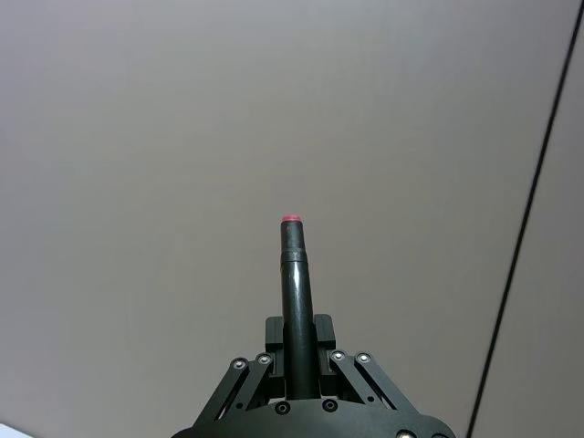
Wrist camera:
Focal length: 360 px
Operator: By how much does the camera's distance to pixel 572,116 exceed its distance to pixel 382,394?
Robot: 154 mm.
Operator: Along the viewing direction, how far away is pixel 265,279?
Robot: 337 mm.
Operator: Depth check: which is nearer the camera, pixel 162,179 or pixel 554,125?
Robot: Pixel 554,125.
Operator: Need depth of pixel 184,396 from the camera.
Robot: 350 mm.
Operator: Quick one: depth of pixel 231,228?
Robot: 346 mm.
